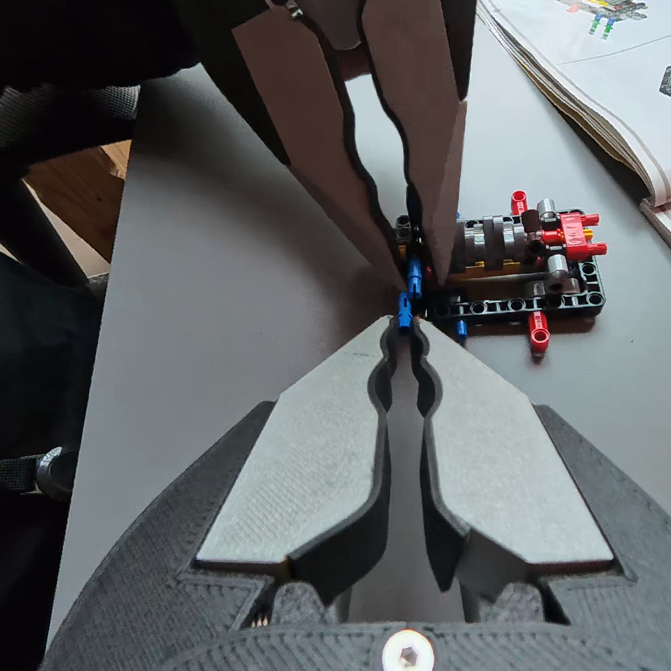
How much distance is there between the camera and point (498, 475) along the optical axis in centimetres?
7.3

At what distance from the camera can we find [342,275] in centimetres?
21.9

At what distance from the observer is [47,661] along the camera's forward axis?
0.06 metres

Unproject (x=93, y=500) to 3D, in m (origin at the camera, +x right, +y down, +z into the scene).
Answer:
(-0.096, 0.069, 0.191)

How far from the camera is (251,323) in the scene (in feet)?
0.72

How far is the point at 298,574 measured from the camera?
6.4 cm

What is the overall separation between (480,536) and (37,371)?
0.871 feet

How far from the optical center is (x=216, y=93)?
33.7 centimetres

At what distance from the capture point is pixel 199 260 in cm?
25.1

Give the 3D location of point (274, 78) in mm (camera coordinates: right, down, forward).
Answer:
(-17, -82, 150)

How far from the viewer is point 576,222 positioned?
17.0cm

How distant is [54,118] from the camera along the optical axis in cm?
38.2

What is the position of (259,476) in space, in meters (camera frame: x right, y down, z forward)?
(-0.013, 0.026, 0.080)

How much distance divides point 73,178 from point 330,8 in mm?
999
